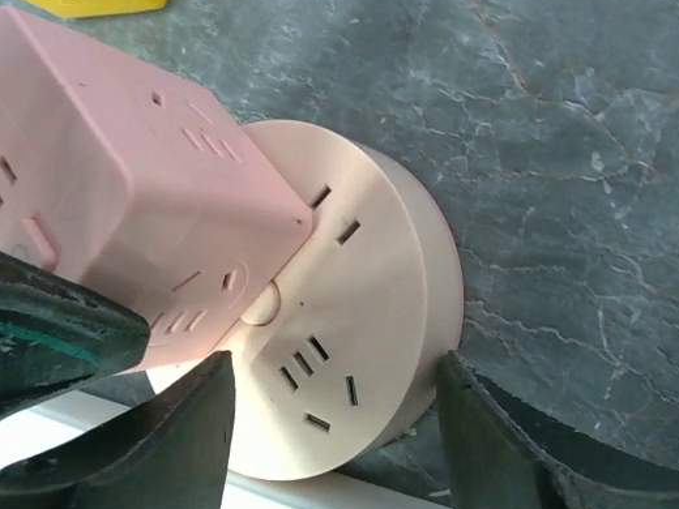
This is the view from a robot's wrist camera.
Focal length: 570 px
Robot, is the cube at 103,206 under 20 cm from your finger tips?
yep

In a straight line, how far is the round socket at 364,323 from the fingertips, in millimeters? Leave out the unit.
16

